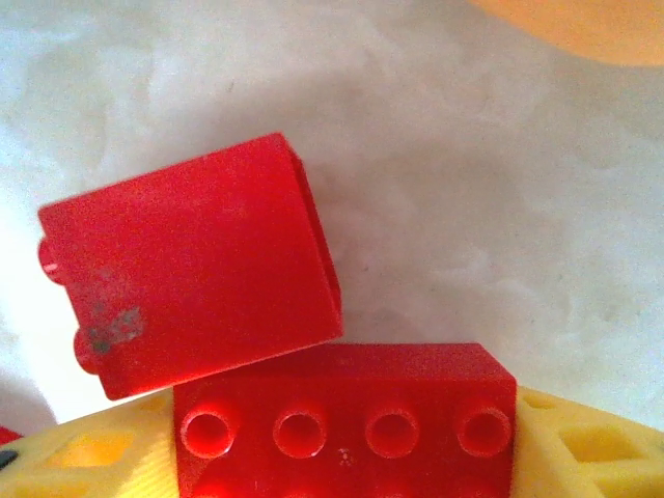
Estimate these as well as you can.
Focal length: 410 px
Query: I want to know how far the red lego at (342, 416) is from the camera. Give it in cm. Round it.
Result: 7 cm.
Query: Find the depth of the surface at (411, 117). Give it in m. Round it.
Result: 0.09 m.
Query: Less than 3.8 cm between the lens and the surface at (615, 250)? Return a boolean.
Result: False
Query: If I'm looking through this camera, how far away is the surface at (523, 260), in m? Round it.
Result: 0.09 m.
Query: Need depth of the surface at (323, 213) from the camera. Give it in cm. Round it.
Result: 9 cm.
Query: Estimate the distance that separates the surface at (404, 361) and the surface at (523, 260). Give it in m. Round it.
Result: 0.04 m.
